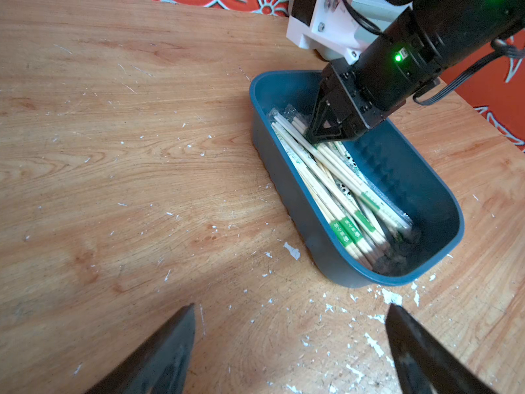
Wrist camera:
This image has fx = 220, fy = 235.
Q1. The blue storage box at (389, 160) within 300 mm of the fingers' ends?
A1. yep

